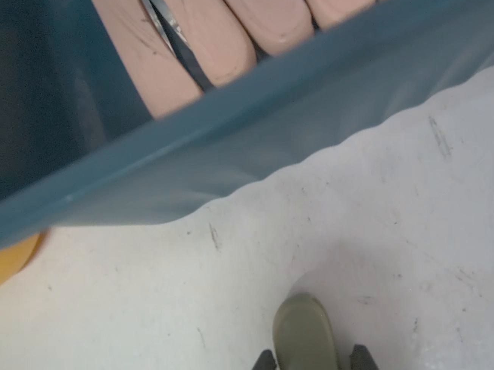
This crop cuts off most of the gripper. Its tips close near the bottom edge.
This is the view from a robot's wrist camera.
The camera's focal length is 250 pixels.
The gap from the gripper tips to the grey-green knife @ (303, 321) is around 1.6 cm.
